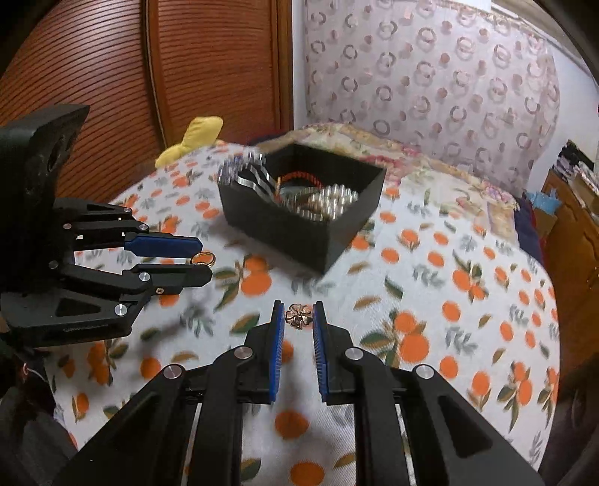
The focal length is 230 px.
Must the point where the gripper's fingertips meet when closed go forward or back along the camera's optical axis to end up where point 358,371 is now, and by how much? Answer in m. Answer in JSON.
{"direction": "back", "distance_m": 0.059}

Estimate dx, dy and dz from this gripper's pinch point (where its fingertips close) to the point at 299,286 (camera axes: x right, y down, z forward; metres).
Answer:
(0.000, -0.008, 0.063)

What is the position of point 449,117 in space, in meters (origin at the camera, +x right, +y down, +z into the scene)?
(1.222, -1.094, 1.326)

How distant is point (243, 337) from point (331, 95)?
7.383 feet

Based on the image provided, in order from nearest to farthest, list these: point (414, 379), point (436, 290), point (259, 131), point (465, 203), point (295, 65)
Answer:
point (414, 379)
point (436, 290)
point (465, 203)
point (259, 131)
point (295, 65)

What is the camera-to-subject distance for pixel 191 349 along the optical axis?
0.497 ft

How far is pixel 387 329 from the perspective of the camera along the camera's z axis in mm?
162

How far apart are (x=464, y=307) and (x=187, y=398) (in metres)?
0.22

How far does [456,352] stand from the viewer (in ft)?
0.46

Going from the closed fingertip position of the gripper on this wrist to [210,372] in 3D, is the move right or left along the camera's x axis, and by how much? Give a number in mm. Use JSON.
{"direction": "left", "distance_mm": 31}

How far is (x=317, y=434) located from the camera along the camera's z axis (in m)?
0.11

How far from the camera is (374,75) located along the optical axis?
1445 millimetres

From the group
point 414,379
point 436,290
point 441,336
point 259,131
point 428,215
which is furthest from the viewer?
point 259,131

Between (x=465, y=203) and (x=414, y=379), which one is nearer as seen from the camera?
(x=414, y=379)

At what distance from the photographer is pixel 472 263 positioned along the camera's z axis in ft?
0.67

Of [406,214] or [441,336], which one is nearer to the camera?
[441,336]

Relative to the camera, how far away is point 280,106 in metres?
1.18

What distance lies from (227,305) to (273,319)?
90 millimetres

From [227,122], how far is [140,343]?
3.464 feet

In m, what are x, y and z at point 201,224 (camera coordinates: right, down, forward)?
(-0.113, -0.033, 0.252)

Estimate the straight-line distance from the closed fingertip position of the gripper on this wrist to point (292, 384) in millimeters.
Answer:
53

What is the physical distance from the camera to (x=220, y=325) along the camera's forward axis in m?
0.17

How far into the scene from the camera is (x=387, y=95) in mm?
1513

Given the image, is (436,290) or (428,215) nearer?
(436,290)

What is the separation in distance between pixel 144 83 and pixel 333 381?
3.248 ft

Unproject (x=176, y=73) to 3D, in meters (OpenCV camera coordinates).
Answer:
(-0.461, -0.678, 0.584)

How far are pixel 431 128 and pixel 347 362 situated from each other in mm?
2084
